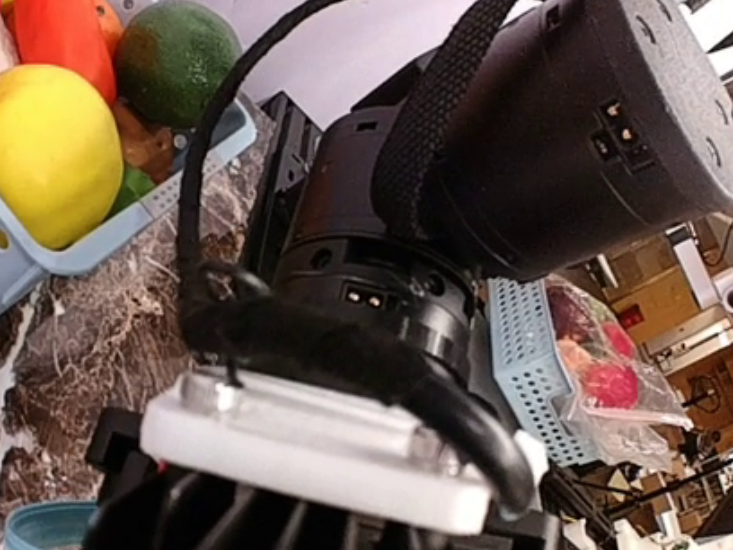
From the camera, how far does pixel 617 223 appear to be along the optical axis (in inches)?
4.62

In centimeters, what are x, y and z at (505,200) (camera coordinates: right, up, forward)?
(2.9, 1.6, 12.8)

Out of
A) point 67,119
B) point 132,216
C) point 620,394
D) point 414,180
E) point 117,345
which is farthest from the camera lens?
point 620,394

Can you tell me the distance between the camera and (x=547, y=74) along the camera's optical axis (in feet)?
0.373

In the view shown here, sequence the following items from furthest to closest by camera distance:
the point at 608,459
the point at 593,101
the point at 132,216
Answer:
the point at 608,459
the point at 132,216
the point at 593,101

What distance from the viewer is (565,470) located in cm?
76.6

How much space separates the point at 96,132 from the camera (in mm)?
206

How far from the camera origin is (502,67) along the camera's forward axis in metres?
0.124

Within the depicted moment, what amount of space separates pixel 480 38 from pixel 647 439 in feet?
2.402

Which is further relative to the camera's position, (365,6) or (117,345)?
(365,6)

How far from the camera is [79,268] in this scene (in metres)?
0.192

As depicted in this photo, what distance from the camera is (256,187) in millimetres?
502

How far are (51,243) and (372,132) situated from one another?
0.121 m

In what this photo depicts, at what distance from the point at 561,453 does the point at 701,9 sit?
24.13 inches

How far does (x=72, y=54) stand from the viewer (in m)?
0.248

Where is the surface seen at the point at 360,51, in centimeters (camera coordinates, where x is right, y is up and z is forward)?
(-0.3, 24.3, 64.2)

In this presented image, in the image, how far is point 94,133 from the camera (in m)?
0.205

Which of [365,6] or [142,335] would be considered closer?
[142,335]

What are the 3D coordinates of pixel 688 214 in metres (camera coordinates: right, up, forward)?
(0.064, 0.013, 0.110)

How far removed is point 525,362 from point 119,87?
54.3cm

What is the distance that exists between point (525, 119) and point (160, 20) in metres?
0.236

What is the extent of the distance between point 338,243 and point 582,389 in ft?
1.986

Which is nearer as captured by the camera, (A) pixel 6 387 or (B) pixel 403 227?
(B) pixel 403 227
